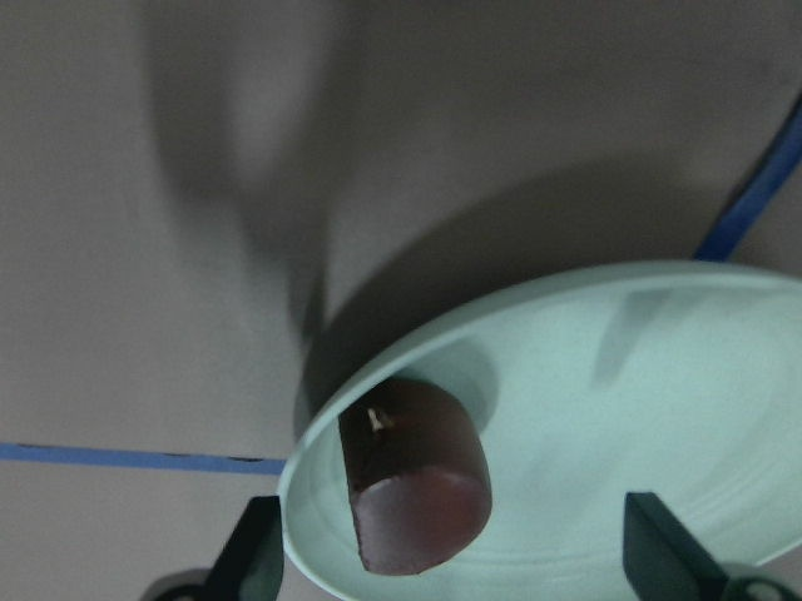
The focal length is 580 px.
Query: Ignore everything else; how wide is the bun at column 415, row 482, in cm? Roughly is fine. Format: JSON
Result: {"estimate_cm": 4}
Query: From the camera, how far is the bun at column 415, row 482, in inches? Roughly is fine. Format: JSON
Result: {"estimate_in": 6}
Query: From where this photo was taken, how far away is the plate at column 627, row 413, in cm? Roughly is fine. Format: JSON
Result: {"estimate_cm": 19}
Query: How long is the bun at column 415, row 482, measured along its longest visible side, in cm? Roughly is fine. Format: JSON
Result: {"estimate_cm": 6}
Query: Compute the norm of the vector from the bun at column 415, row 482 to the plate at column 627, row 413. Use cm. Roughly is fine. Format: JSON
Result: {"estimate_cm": 9}
